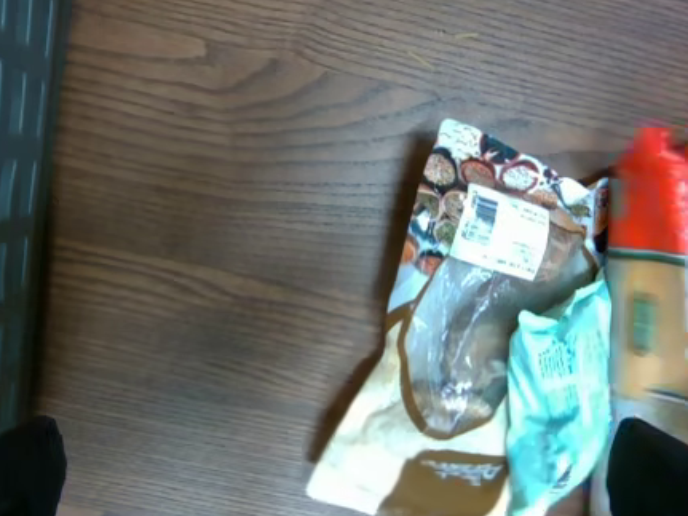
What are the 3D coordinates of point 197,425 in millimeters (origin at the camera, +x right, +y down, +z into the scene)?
(-89, 101, 309)

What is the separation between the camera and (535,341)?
0.275m

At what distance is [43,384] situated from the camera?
0.300m

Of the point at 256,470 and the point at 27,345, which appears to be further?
the point at 256,470

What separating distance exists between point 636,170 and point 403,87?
0.433 ft

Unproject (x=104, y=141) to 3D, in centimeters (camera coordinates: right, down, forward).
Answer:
(-13.3, -6.5, 28.5)

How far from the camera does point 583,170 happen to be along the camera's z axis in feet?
1.006

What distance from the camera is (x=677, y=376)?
278mm

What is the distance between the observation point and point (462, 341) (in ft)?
0.936

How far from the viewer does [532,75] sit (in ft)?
0.977

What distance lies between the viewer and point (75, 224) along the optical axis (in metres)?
0.289

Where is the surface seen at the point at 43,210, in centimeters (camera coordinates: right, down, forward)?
(-16.6, -2.7, 28.2)

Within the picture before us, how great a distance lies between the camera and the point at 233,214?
0.967ft

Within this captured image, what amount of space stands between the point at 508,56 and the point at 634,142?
0.090 metres

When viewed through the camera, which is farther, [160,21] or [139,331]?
[139,331]

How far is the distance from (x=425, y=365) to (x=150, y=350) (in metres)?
0.159

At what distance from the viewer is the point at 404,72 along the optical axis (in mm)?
292

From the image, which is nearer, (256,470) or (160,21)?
(160,21)

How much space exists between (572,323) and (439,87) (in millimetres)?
149

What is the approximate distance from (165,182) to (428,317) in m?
0.164

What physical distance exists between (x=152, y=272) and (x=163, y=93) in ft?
0.329
